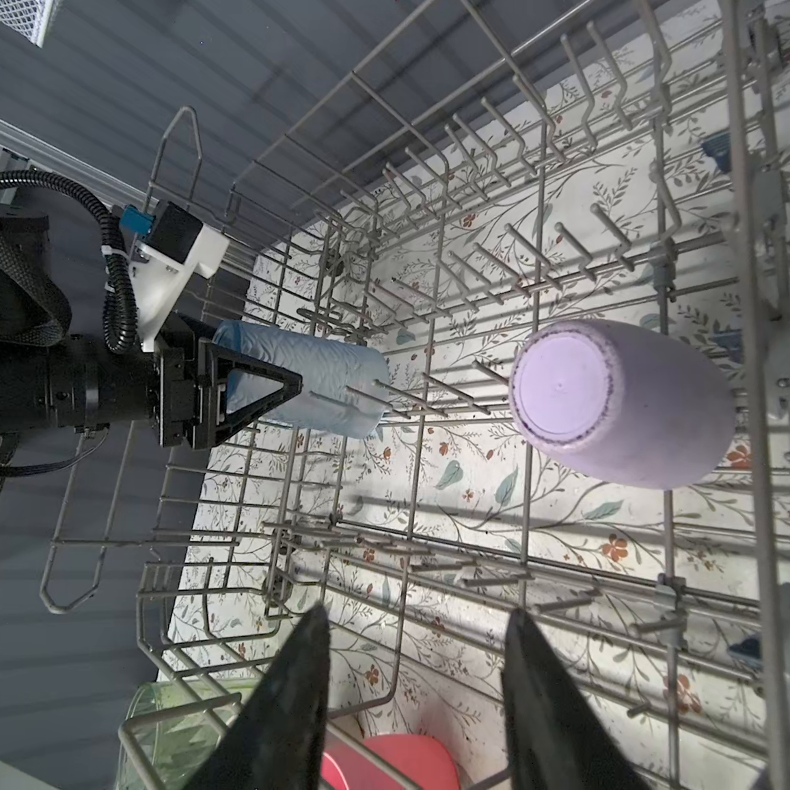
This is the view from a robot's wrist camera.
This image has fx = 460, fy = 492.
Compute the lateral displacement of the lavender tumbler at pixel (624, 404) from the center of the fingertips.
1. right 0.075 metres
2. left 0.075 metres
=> 1
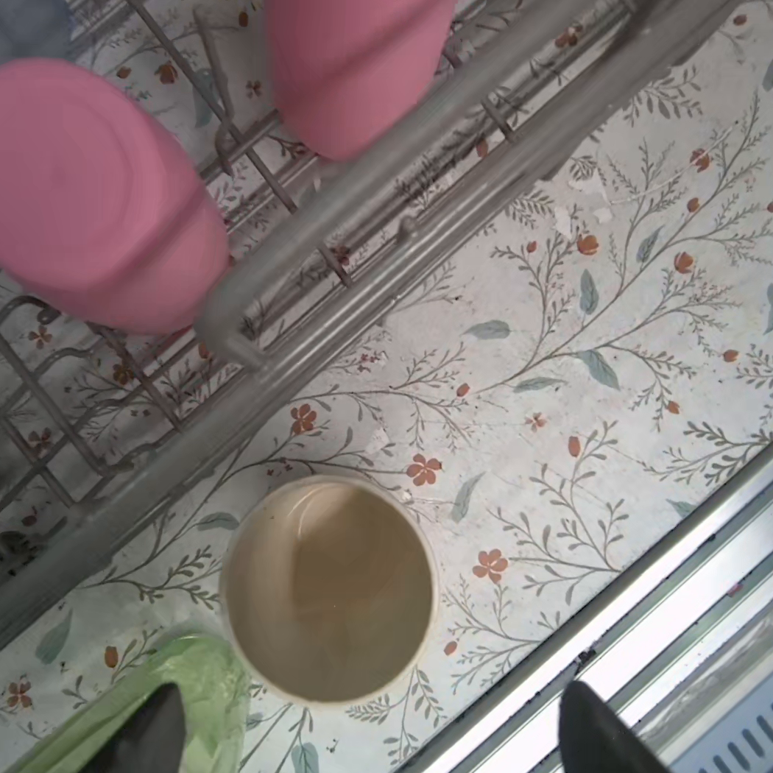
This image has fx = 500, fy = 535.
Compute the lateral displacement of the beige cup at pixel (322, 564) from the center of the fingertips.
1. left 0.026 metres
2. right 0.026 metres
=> 1
